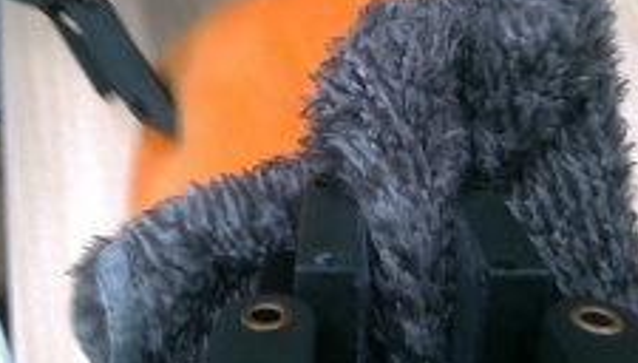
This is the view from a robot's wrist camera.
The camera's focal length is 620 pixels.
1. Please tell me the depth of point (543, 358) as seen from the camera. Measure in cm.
7 cm
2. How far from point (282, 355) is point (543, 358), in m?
0.03 m
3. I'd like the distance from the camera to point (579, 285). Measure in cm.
9 cm
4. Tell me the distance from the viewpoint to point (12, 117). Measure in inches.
10 in
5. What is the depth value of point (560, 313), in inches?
3 in
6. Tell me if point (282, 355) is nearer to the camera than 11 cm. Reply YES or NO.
YES
